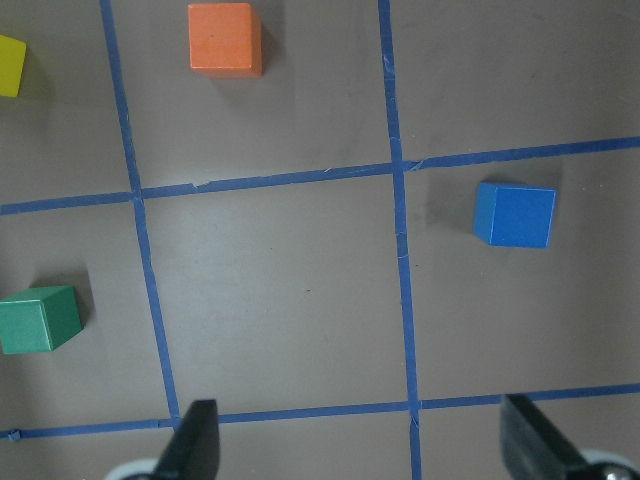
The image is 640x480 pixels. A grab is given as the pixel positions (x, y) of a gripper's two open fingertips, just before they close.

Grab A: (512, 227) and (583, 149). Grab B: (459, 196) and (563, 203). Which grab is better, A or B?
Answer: B

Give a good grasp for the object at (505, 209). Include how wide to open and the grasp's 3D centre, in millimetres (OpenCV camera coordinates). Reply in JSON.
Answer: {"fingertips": [[462, 201], [556, 220]], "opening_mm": 83, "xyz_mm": [163, -25, 404]}

